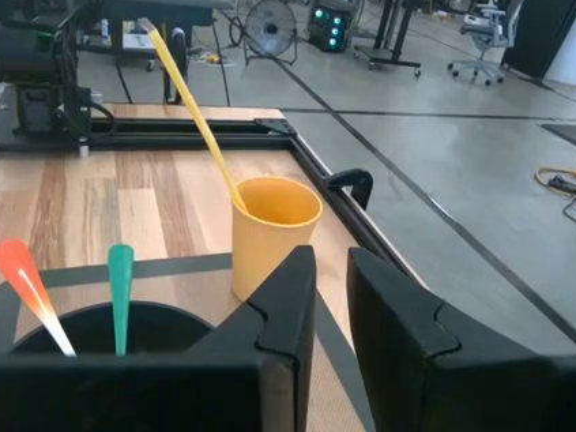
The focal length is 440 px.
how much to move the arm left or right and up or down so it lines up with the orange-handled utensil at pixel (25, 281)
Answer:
6.9 inches to the left, 3.7 inches down.
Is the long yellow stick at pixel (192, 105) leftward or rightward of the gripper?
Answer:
Left.
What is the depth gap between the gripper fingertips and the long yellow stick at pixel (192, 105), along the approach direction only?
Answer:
8.7 inches.
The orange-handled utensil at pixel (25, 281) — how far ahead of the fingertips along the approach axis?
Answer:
5.4 inches.
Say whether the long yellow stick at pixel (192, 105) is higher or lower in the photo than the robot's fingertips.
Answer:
Higher.
